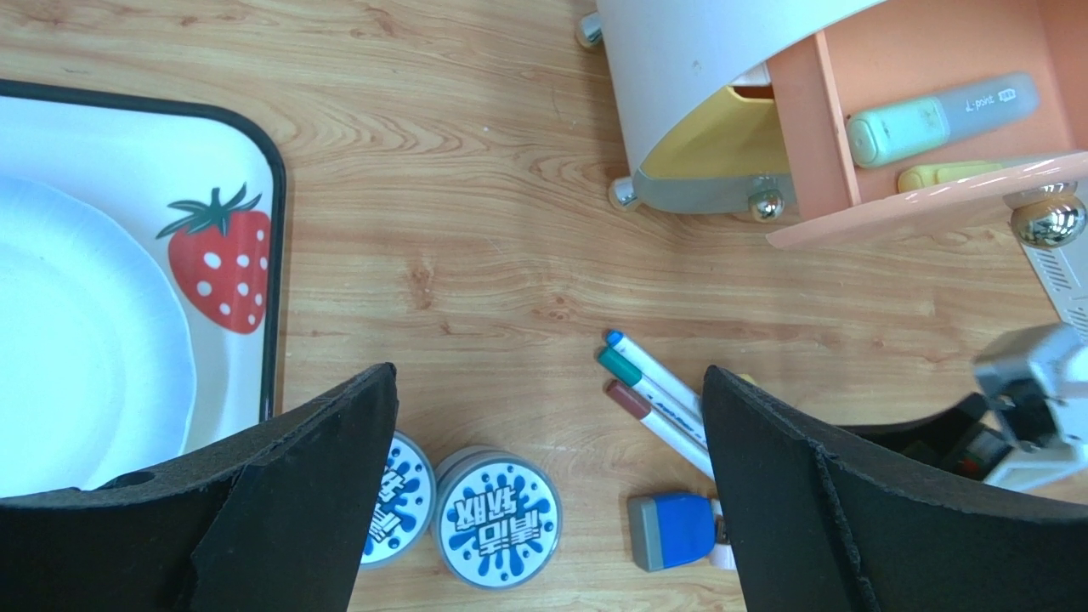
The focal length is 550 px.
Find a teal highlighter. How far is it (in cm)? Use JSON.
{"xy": [897, 130], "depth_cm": 21.5}
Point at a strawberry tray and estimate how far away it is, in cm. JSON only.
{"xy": [172, 164], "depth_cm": 31.0}
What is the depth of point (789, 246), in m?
0.215
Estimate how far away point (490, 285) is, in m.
0.360
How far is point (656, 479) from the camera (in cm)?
37.3
